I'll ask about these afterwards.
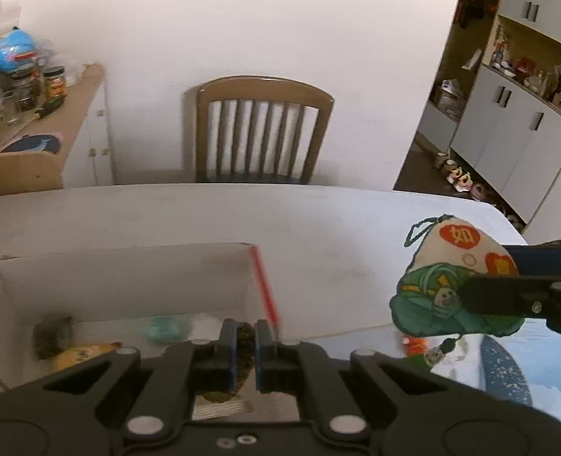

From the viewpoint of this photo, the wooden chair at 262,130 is 117 cm away.
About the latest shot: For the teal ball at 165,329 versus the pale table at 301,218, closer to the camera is the teal ball.
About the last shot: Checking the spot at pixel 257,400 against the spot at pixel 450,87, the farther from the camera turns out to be the spot at pixel 450,87.
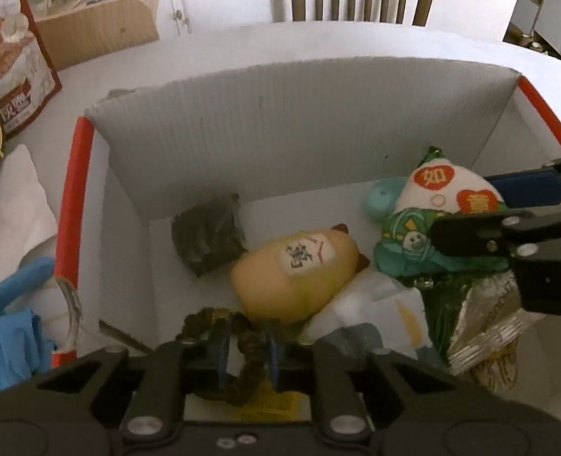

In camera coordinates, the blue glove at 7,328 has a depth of 17 cm.
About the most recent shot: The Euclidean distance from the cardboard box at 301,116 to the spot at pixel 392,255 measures 9 cm.
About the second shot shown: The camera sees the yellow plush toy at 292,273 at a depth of 17 cm.
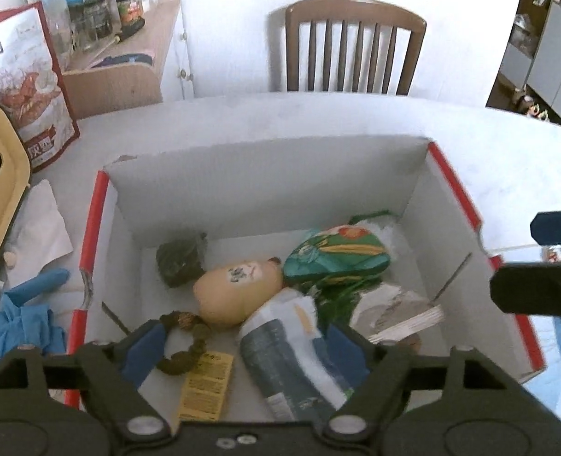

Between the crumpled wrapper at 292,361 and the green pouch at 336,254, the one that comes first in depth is the crumpled wrapper.
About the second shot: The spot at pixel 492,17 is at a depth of 100 cm.
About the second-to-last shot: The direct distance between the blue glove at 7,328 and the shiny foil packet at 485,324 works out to 29 cm.
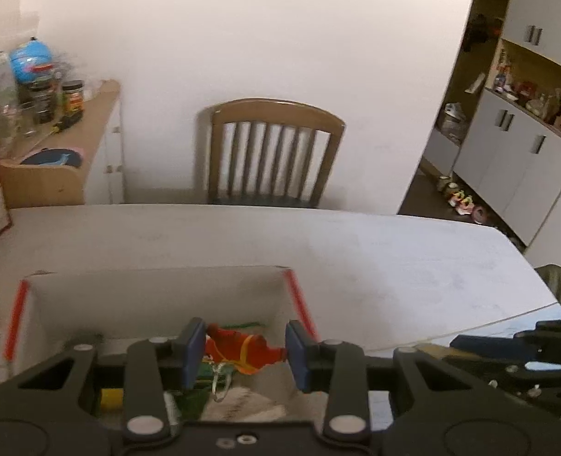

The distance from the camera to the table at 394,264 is 59 cm.
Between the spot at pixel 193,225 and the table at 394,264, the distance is 35 cm.
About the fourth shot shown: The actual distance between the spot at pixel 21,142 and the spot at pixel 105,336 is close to 57 cm.
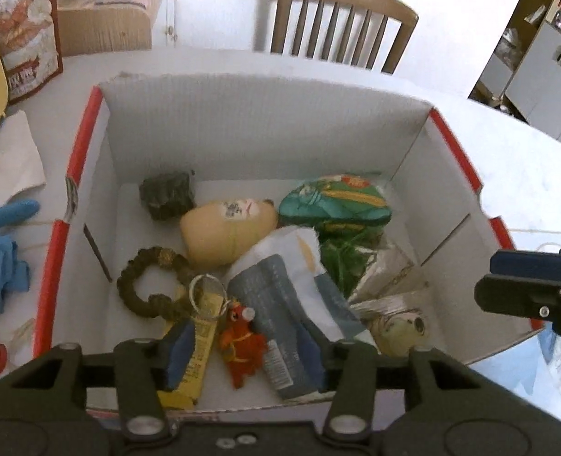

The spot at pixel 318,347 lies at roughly 11 cm from the camera.
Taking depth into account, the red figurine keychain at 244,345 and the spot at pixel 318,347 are 11 cm apart.
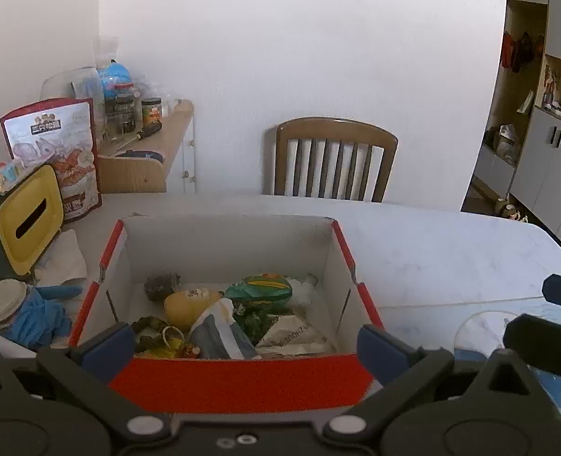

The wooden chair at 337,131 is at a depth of 120 cm.
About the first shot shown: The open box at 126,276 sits 32 cm from the camera.
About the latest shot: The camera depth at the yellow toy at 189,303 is 38 cm.
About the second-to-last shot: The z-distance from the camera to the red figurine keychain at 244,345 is 21 cm.
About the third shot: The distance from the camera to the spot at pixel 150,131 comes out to 45 cm.
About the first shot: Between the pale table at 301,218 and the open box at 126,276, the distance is 32 cm.
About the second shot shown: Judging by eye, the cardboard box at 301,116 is 19 cm from the camera.
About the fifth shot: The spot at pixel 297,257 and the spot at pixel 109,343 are 14 cm apart.
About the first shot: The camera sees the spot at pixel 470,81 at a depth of 244 cm.
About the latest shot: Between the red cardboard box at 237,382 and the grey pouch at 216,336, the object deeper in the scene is the grey pouch.
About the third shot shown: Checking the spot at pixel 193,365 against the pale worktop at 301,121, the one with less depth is the spot at pixel 193,365.
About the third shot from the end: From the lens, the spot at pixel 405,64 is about 120 cm away.
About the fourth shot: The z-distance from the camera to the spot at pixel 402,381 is 8 cm.
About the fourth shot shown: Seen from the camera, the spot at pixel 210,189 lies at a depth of 117 cm.
